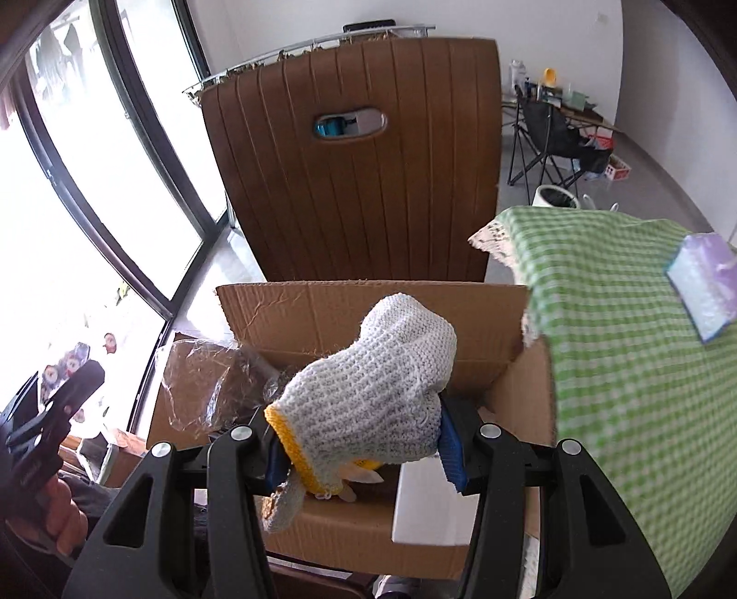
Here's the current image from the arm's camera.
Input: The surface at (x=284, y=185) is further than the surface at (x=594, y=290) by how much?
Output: 17.5 centimetres.
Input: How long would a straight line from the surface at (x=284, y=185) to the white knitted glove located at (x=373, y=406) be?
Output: 35.5 centimetres.
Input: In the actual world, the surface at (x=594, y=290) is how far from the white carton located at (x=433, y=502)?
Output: 20.7 centimetres.
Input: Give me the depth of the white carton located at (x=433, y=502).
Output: 15.2 centimetres.
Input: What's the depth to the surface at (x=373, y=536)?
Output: 18.4 centimetres.
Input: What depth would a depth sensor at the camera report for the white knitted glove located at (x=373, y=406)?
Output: 8.2 centimetres.
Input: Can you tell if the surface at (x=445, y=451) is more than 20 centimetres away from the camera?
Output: No.
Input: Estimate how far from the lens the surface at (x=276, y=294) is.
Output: 25.8 centimetres.
